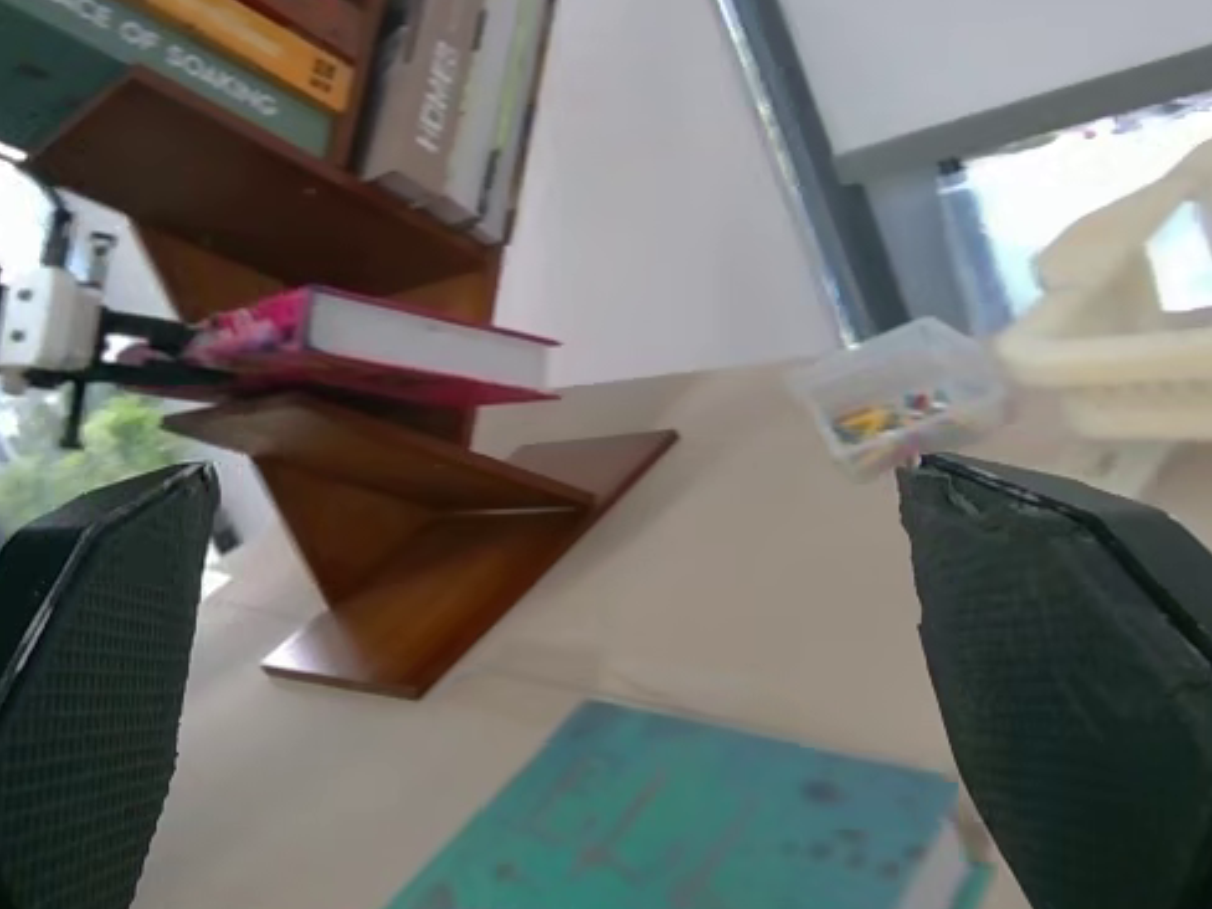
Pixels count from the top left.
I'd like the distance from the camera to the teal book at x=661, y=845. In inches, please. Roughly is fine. roughly 13 inches
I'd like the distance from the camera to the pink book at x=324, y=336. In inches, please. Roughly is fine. roughly 18 inches
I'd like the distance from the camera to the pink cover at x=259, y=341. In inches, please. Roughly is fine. roughly 19 inches
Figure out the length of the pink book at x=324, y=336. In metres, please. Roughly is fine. roughly 0.19 metres
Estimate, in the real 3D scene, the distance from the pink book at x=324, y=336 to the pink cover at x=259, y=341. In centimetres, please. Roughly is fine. roughly 4 centimetres
